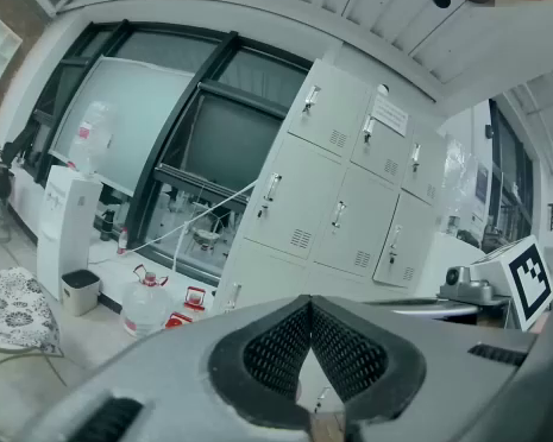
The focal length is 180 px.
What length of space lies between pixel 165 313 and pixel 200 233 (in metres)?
1.15

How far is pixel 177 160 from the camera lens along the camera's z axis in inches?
60.41

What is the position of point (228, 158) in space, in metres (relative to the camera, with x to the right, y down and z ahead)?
(-0.430, -0.544, 1.536)

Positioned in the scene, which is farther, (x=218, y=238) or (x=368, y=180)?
(x=218, y=238)

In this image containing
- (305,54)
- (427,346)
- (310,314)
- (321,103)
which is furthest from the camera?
(305,54)

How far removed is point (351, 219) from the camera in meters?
0.71

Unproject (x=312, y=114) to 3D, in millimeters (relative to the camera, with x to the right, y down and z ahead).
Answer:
(140, -454, 676)

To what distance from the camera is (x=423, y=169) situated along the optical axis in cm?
71.6

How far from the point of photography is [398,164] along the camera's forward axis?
70.7 centimetres

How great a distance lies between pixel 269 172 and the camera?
681 mm

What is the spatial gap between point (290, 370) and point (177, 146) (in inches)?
70.45

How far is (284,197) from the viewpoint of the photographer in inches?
27.09

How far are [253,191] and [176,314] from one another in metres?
0.71

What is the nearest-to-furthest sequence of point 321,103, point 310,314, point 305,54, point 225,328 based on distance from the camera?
point 225,328 < point 310,314 < point 321,103 < point 305,54

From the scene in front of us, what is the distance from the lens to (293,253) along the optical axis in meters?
0.70

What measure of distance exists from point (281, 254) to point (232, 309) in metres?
0.30

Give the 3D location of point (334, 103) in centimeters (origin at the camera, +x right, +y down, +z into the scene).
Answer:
(24.7, -52.7, 67.8)

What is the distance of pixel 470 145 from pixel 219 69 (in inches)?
114.68

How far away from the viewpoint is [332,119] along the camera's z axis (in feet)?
2.23

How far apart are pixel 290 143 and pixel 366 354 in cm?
72.1

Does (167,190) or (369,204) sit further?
(167,190)

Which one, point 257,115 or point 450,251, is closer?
point 450,251

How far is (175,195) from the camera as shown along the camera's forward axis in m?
1.72
